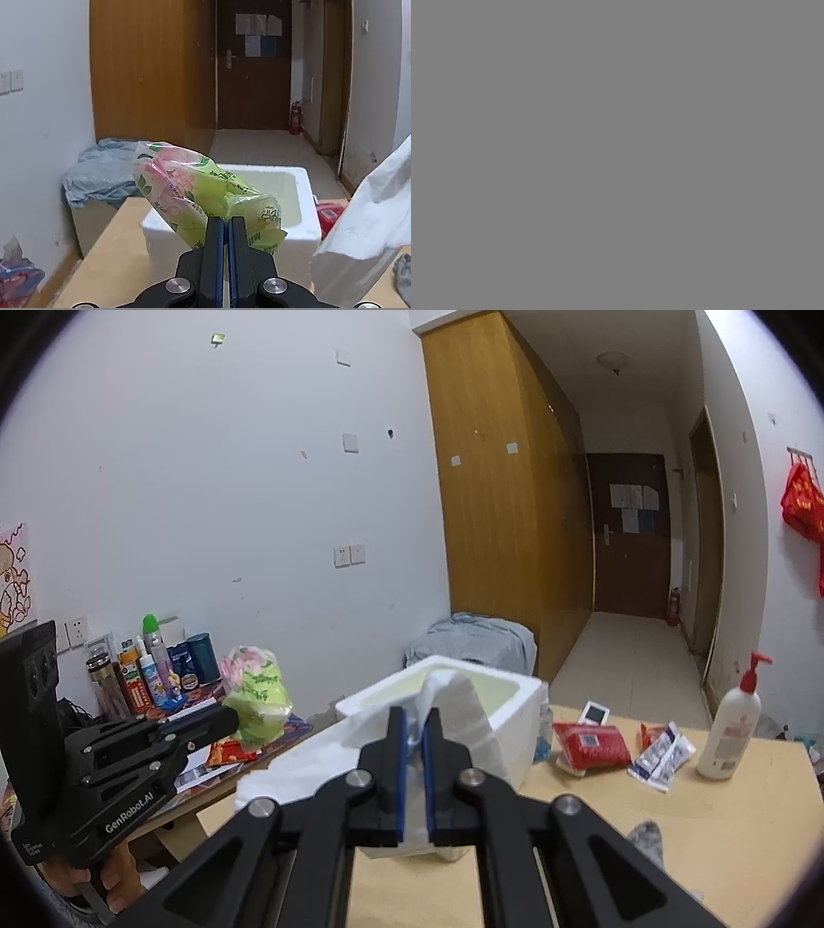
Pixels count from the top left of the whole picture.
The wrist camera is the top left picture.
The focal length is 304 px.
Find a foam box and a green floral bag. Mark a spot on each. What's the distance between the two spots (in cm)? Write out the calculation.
Foam box: pixel (300, 198), depth ≈ 33.6 cm
Green floral bag: pixel (192, 192), depth ≈ 13.2 cm
Difference in the image plane ≈ 10.8 cm
Depth difference = 33.6 − 13.2 = 20.4 cm
Total distance = √(difference in the image plane² + depth difference²) = √(10.8² + 20.4²) = 23.1 cm
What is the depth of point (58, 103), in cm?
135.1
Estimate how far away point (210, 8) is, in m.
3.178
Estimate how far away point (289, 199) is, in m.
0.400
